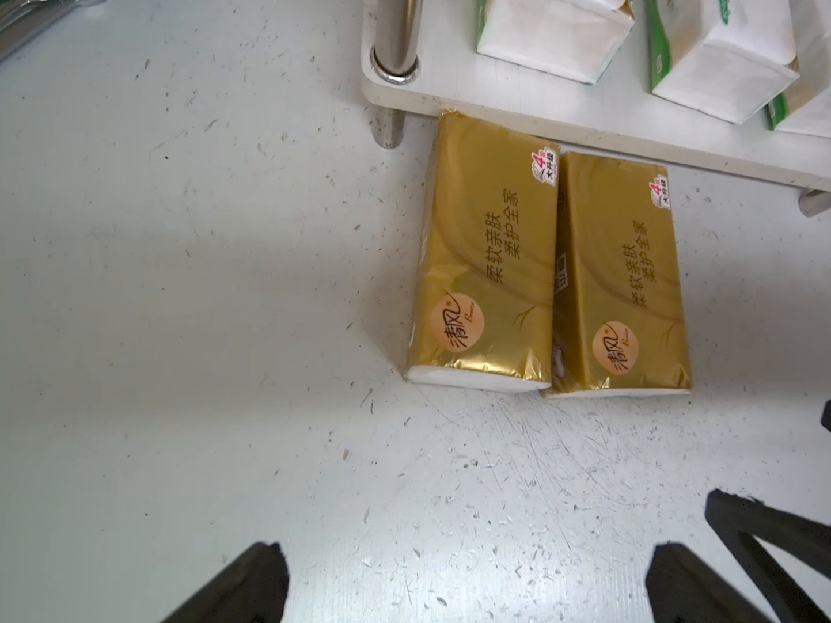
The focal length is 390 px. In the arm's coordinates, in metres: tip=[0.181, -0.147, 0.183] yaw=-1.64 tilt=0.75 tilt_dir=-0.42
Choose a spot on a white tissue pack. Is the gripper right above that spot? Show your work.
White tissue pack: pixel (721, 44)
Going straight down, the gripper lands at: (388, 484)
Error right in the image: about 0.193 m
Error up in the image: about 0.267 m
Image right, in the arm's axes = (cos(yaw), sin(yaw)) = (cos(-1.64), sin(-1.64)) = (-0.069, -0.998)
Image up, in the arm's axes = (-sin(yaw), cos(yaw)) = (0.998, -0.069)
Move = error right * image right + error up * image up = 0.193 * (-0.069, -0.998) + 0.267 * (0.998, -0.069) = (0.253, -0.211) m
Goal = tip + move = (0.181, -0.147) + (0.253, -0.211) = (0.434, -0.358) m
Length of the move = sqrt(0.253^2 + (-0.211)^2) = 0.329 m
Lined up (within 0.02 m)? 0.329 >= 0.02, so no
